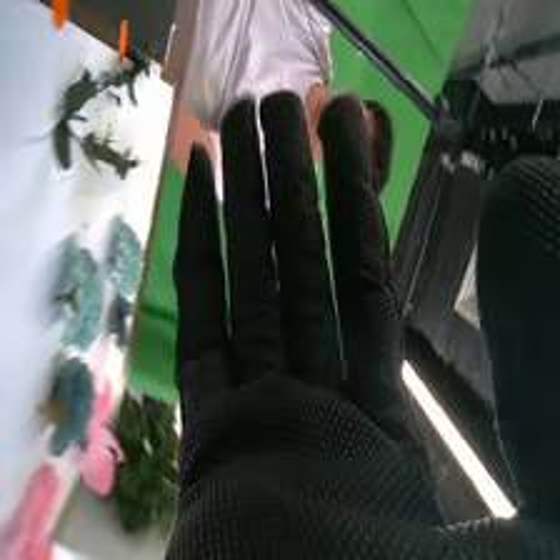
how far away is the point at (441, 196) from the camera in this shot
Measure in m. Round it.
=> 2.32 m
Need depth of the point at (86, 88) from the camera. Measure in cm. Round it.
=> 17 cm
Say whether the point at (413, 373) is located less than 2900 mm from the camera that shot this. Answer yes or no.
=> Yes
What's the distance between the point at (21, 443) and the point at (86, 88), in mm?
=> 145 mm
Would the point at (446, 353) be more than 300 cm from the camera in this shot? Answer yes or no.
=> No
